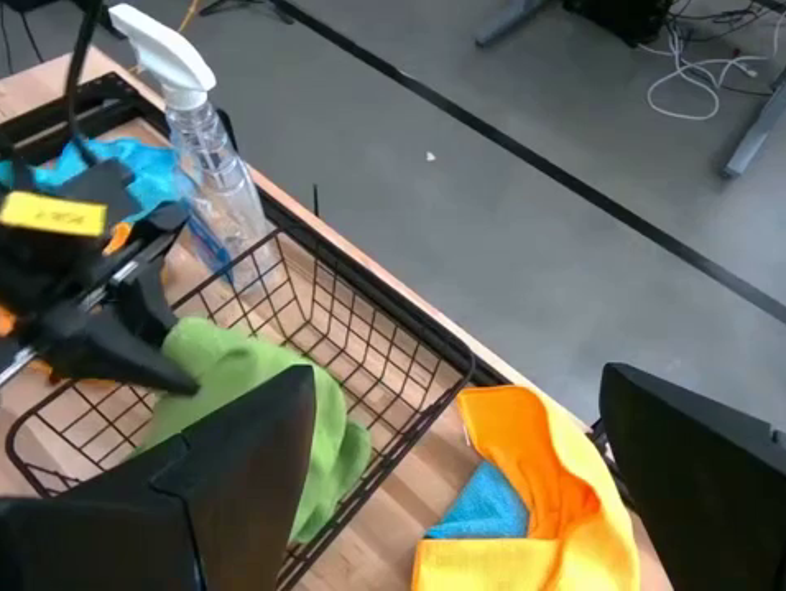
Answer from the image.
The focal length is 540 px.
Input: If the robot picked up the green towel @ (231, 361), which horizontal direction would it need to carry it to reach the orange towel @ (577, 552)?
Output: right
Input: Measured directly from the gripper's fingertips, is the blue towel @ (487, 514) more than 30 inches away? Answer yes or no.
Output: no
